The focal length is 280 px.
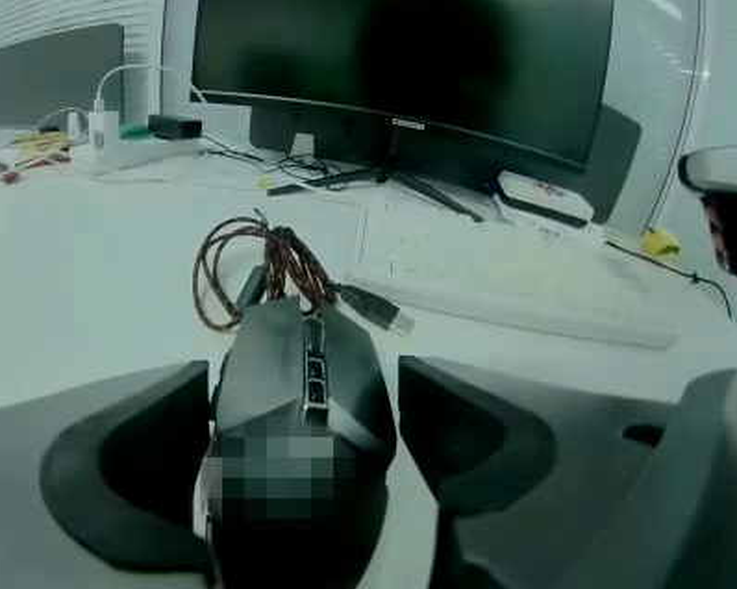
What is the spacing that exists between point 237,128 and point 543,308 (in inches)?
22.72

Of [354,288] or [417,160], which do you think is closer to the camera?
[354,288]

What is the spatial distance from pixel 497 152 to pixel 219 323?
16.18 inches

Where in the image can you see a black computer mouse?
(284, 380)

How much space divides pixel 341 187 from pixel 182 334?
31.7 cm

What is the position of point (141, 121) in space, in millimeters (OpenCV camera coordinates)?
(-485, -360, 399)

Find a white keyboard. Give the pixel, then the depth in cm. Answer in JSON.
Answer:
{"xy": [515, 280], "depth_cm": 23.1}

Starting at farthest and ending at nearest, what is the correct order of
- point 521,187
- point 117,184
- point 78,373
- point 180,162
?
1. point 521,187
2. point 180,162
3. point 117,184
4. point 78,373

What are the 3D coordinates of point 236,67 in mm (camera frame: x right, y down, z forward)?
(-163, -290, 255)

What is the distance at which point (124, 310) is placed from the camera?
136 millimetres

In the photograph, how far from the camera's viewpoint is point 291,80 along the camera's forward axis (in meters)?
0.277

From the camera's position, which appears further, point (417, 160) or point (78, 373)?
point (417, 160)

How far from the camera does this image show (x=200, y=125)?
347mm

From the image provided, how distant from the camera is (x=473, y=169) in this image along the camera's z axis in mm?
476

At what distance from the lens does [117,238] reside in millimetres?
178

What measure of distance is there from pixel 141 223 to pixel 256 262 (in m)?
0.129

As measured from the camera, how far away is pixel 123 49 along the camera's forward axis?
0.904 feet

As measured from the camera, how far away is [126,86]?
0.345 metres

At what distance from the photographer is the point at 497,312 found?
21.0cm
